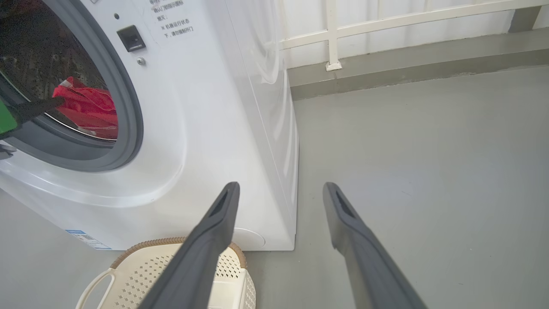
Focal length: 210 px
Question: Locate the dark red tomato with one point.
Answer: dark red tomato not found

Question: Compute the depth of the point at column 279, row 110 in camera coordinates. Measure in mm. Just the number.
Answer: 382

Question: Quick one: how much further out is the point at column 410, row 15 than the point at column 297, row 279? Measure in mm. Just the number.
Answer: 363

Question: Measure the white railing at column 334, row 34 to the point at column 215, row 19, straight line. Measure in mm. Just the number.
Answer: 770

